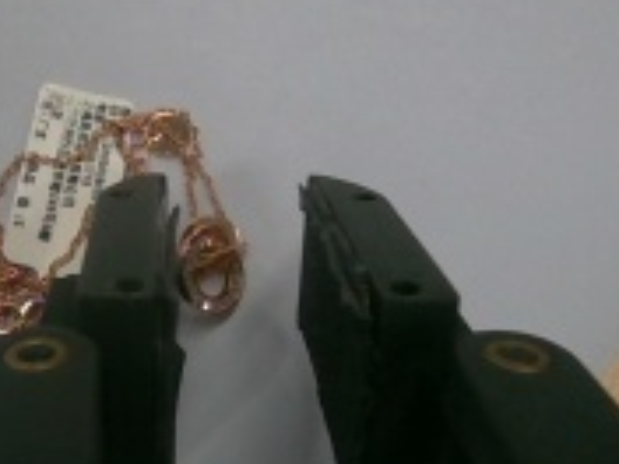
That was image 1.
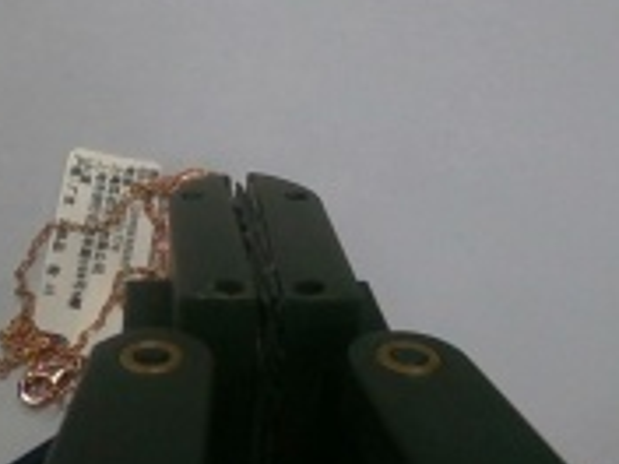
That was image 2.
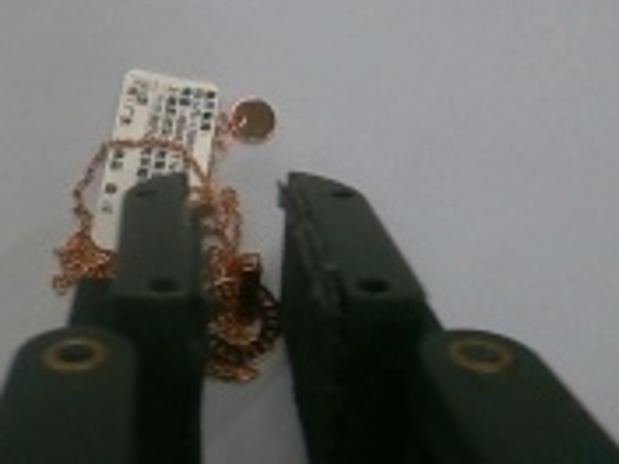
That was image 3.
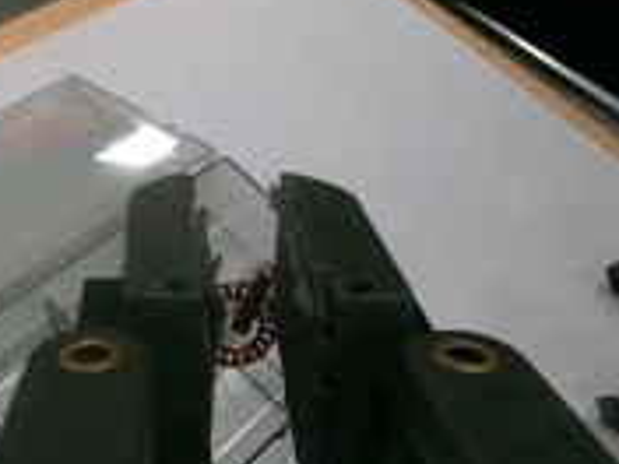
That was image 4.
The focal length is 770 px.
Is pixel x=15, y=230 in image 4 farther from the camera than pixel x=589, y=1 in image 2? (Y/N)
Y

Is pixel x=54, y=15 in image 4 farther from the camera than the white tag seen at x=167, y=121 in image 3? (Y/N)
Y

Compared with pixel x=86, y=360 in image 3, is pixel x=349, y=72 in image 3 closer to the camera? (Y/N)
N

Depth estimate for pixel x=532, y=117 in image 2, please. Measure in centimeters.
14.3 cm

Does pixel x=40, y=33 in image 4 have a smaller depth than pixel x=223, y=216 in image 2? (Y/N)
N

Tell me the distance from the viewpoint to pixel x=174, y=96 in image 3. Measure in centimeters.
11.9 cm

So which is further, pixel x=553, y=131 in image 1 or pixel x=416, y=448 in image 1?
pixel x=553, y=131 in image 1

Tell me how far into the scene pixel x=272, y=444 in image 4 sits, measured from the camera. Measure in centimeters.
36.6 cm

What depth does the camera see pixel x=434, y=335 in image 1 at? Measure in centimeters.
7.7 cm

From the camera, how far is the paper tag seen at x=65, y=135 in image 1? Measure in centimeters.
11.5 cm

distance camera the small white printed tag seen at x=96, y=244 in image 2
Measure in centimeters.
11.3 cm

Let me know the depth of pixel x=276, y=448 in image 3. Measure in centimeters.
10.7 cm

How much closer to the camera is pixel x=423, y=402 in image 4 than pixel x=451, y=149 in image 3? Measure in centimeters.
5.5 cm

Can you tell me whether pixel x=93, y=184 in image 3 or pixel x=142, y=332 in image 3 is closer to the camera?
pixel x=142, y=332 in image 3

